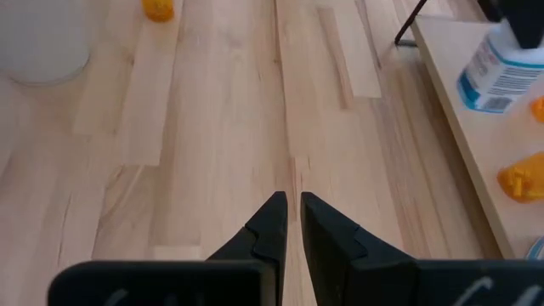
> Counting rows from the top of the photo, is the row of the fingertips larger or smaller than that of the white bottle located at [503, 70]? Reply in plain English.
The row number is larger for the fingertips.
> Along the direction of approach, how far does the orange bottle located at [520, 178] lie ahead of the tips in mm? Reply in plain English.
Something like 147 mm.
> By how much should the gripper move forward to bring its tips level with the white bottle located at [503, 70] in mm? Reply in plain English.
It's 141 mm.
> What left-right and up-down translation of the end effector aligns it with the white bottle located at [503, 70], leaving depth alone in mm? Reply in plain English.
The offset is 182 mm to the right and 42 mm up.
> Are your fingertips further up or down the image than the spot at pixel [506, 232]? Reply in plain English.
The fingertips are further up in the image.
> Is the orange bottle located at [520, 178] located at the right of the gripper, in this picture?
Yep
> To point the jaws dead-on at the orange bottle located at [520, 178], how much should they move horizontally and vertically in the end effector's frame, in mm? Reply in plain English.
Aligning the claw with the orange bottle located at [520, 178] in the tool frame takes 234 mm to the right and 59 mm down.
